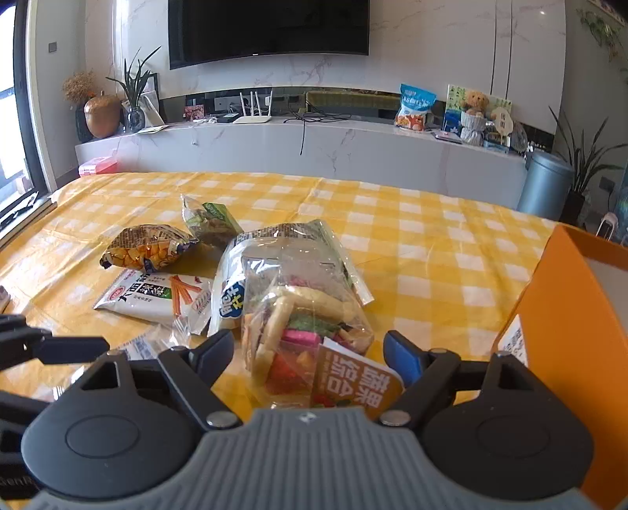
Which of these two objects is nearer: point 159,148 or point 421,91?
point 421,91

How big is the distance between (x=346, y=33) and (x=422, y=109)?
1.826ft

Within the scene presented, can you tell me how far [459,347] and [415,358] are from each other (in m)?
0.13

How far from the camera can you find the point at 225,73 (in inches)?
56.85

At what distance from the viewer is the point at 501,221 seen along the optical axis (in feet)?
1.19

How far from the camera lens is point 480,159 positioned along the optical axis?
47.04 inches

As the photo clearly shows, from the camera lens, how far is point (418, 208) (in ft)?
1.24

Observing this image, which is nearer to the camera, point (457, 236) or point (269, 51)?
point (457, 236)

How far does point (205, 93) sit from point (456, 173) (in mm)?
1542

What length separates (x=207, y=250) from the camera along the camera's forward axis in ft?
0.94

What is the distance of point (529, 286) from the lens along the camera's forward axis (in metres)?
0.15

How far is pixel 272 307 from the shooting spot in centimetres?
13.5

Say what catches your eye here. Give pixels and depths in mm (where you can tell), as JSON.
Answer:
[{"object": "yellow checked tablecloth", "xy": [432, 255], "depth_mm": 291}, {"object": "orange box", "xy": [569, 314]}]

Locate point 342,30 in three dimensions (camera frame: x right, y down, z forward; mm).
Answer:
(163, -1151, 1107)

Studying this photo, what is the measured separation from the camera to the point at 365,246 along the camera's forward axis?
30.2 cm

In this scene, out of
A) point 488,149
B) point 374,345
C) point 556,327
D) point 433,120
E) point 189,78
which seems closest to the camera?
point 556,327

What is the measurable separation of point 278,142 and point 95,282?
1.31 meters

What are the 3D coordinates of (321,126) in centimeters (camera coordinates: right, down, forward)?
(5.8, -66.0, 131.2)
